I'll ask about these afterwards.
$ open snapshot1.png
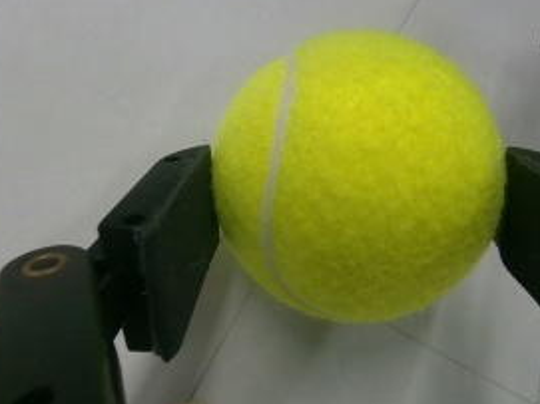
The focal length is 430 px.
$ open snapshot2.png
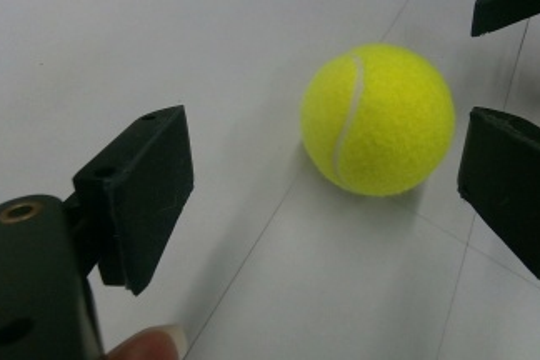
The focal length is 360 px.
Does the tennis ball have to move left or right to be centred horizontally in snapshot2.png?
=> Left
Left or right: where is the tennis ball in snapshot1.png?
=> Right
